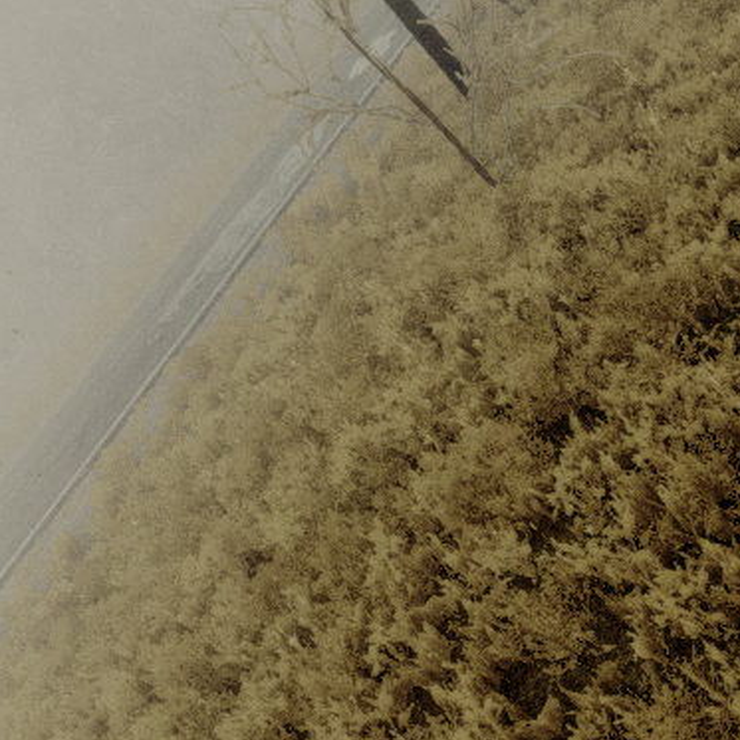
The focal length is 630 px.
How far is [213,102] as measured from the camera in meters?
30.3

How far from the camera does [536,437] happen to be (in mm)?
5053

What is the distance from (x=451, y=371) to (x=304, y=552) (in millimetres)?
2222

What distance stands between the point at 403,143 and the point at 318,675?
26.2 ft

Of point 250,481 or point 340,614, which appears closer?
point 340,614

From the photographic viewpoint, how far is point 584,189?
6108mm

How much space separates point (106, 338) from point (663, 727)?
20.9 metres

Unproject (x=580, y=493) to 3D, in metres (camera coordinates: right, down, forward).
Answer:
(1.47, 0.86, 4.92)

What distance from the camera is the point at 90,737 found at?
6845 mm

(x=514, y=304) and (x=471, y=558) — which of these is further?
(x=514, y=304)

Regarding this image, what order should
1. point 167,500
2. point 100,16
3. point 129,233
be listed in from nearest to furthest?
point 167,500
point 100,16
point 129,233

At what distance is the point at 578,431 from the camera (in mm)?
4725

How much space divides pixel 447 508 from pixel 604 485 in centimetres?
109

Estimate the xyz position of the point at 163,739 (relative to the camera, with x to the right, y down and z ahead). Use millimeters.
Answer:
(-1764, 3084, 5346)

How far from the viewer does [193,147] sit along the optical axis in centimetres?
3373

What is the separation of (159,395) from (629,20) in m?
10.1

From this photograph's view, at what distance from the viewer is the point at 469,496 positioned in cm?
505

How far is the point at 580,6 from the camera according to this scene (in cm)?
932

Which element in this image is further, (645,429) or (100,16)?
(100,16)

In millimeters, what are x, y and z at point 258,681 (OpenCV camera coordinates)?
(-1004, 2689, 5620)

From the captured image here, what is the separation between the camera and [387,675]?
4847 millimetres

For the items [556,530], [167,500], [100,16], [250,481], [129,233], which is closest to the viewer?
[556,530]

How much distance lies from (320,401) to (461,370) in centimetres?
170
